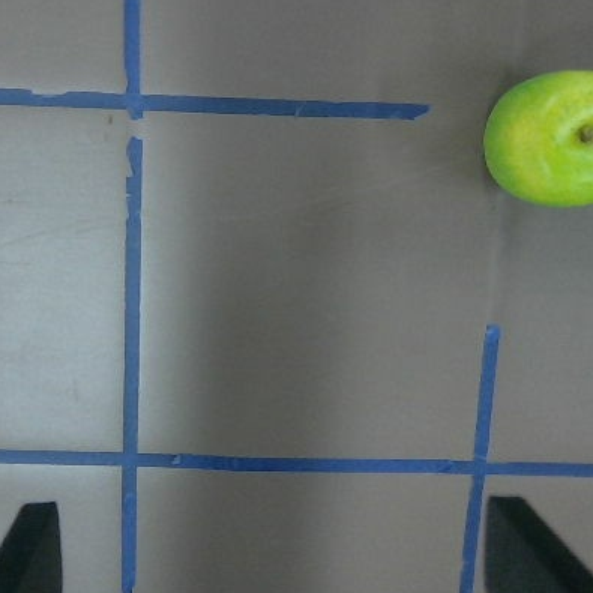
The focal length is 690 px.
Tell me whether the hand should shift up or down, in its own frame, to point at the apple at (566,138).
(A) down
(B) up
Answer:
B
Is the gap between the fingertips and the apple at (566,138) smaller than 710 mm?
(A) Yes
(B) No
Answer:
A
